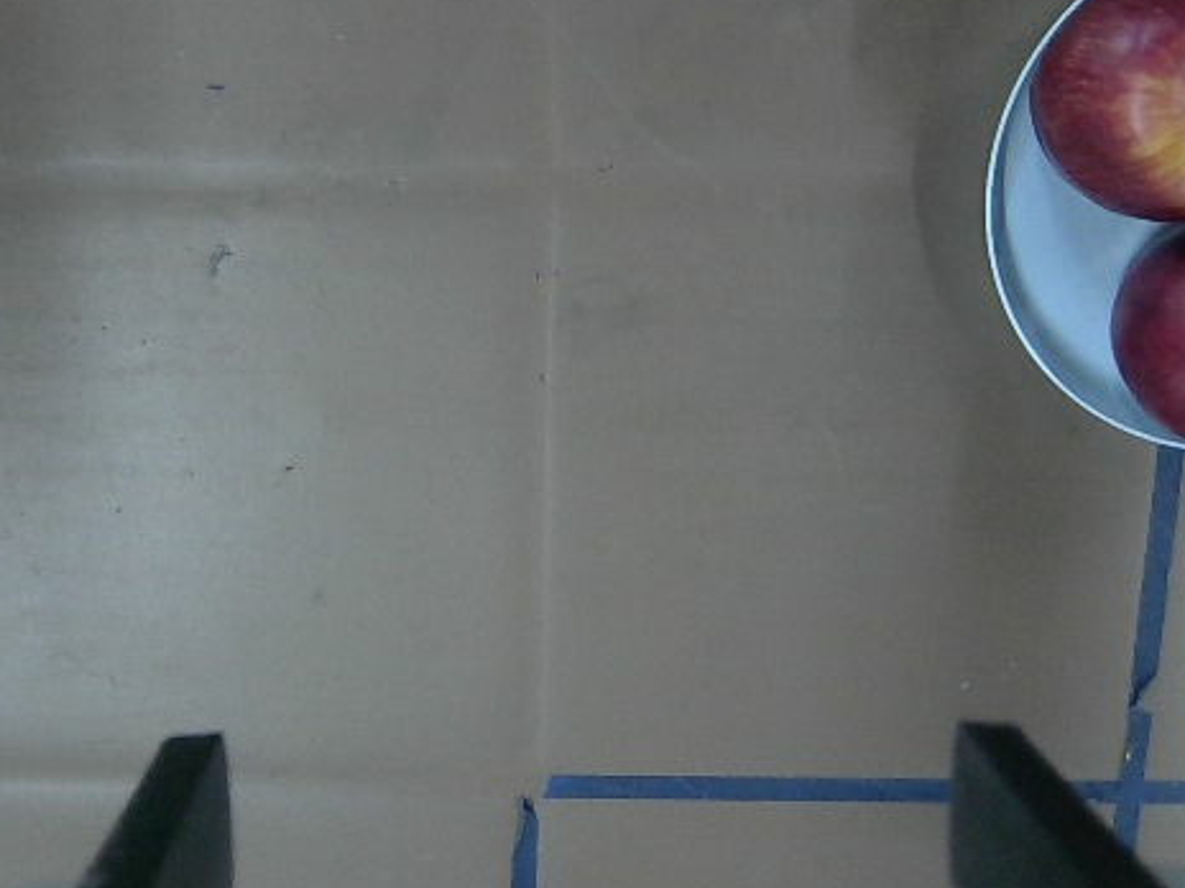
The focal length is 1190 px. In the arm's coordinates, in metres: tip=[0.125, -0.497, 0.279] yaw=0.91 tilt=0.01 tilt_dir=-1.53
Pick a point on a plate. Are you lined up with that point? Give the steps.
Plate: pixel (1061, 251)
Going straight down, the gripper lands at: (539, 409)
Error right in the picture ≈ 0.181 m
Error up in the picture ≈ 0.054 m
Picture right, in the arm's axes = (cos(yaw), sin(yaw)) = (cos(0.91), sin(0.91)) = (0.614, 0.790)
Picture up, in the arm's axes = (-sin(yaw), cos(yaw)) = (-0.790, 0.614)
Move = error right × picture right + error up × picture up = 0.181 × (0.614, 0.790) + 0.054 × (-0.790, 0.614) = (0.068, 0.176) m
New position = tip + move = (0.125, -0.497) + (0.068, 0.176) = (0.193, -0.321) m
Distance to move = √(0.068² + 0.176²) = 0.189 m
Lined up (within 0.02 m)? 0.189 ≥ 0.02, so no
